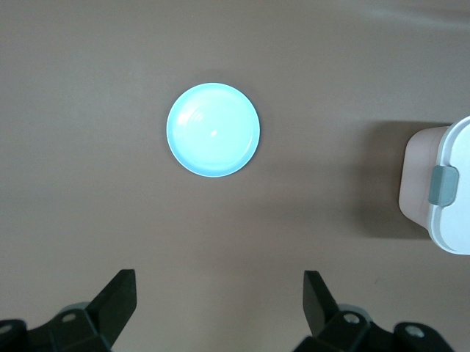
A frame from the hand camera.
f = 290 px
In camera coordinates, the blue plate at 213,125 has a depth of 579 millimetres.
Width-wise, the blue plate at 213,125 comes in at 187 millimetres.
